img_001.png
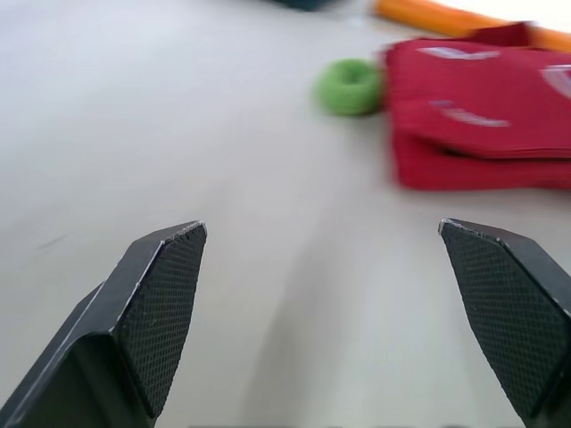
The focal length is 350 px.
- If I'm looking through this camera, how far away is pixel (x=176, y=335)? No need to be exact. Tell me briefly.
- 7 cm, roughly.
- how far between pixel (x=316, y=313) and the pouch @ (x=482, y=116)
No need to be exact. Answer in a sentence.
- They're about 15 cm apart.
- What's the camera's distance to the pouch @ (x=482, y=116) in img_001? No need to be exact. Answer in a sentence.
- It's roughly 20 cm from the lens.
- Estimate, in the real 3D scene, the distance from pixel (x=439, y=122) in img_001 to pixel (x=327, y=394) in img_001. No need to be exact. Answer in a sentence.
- My estimate is 16 cm.
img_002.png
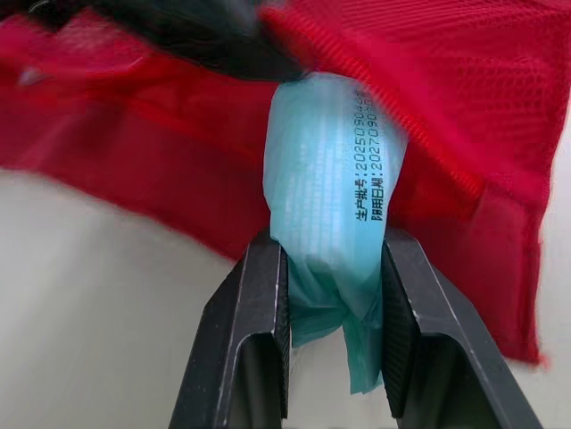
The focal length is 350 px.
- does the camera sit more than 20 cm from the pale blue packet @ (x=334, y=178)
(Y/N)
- N
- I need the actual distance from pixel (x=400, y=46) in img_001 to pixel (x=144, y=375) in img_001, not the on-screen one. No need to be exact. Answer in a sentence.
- They're about 27 cm apart.
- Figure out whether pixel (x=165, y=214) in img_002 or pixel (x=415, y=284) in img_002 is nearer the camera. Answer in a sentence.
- It looks like pixel (x=415, y=284) in img_002 is nearer.
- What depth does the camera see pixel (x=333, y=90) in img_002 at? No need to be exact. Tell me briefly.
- 9 cm from the camera.
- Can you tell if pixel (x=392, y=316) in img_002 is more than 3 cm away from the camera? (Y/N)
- Y
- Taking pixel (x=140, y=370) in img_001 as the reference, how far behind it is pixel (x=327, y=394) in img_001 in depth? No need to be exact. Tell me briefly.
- Looks like 6 cm.
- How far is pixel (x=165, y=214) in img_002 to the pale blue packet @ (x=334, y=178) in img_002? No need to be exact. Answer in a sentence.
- The distance is about 8 cm.
